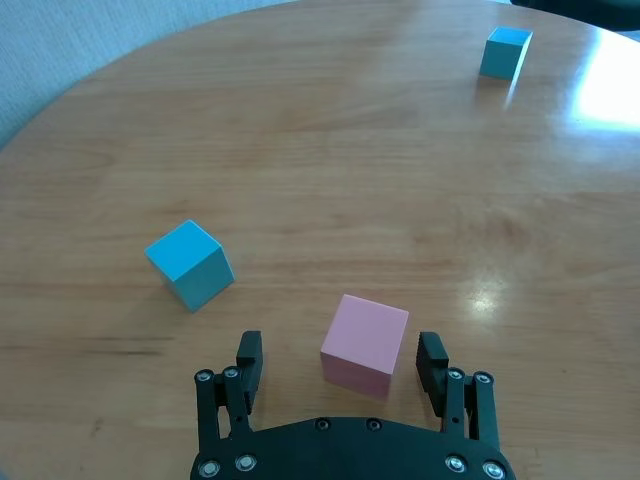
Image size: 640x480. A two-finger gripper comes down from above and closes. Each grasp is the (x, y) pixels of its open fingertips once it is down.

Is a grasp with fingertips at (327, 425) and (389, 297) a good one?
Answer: Yes

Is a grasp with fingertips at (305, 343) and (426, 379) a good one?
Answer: Yes

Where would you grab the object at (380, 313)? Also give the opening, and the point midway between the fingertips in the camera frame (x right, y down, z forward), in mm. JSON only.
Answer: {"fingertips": [[311, 339], [422, 374]], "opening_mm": 53, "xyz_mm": [23, 52, 180]}

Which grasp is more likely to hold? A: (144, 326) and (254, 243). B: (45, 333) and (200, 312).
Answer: A

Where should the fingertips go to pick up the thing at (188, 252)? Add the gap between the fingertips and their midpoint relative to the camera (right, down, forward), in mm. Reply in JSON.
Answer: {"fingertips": [[154, 305], [233, 247]], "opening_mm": 53, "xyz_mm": [-67, 17, 219]}

